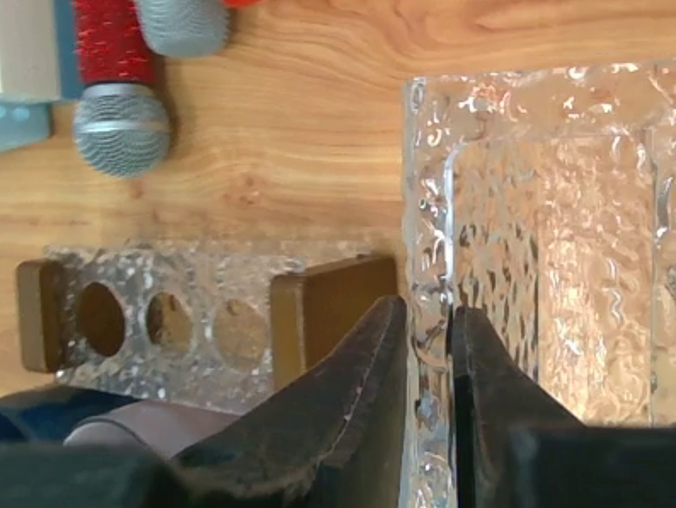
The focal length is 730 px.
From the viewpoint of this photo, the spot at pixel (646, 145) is 125 millimeters away.
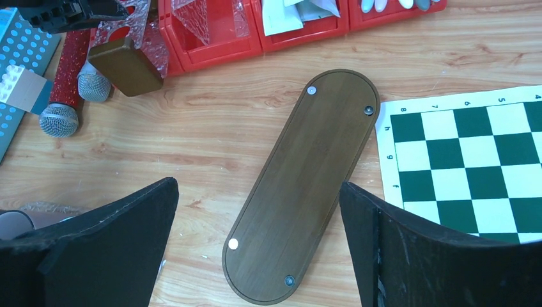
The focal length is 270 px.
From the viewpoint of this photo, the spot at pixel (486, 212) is 305 millimeters away.
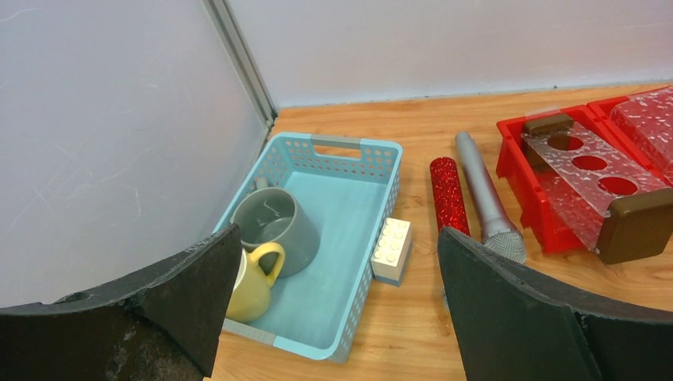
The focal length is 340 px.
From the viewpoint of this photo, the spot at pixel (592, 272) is 400 millimeters away.
